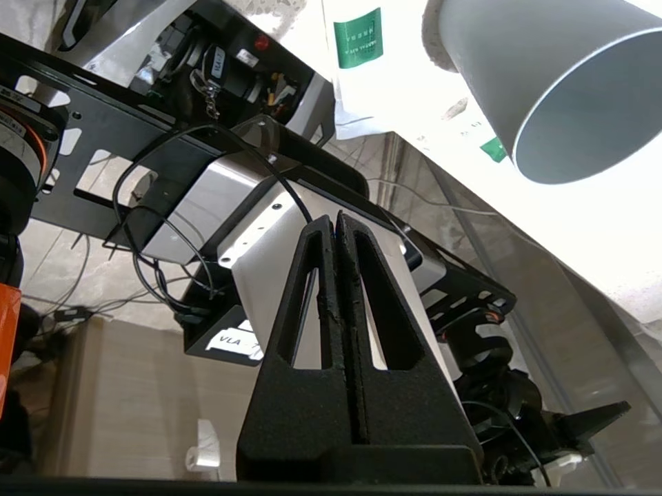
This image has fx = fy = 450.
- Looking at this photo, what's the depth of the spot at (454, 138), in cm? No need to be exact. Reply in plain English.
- Along the camera's viewing axis, the spot at (454, 138) is 33 centimeters out.
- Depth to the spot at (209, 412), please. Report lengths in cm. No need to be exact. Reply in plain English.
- The distance between the lens and the spot at (209, 412) is 181 centimeters.
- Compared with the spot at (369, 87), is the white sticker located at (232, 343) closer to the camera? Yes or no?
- No.
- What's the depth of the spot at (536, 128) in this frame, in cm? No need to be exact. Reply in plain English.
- The spot at (536, 128) has a depth from the camera of 25 centimeters.
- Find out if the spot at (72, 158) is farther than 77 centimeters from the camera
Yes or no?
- No.
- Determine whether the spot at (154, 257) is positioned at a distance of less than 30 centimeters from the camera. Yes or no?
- No.
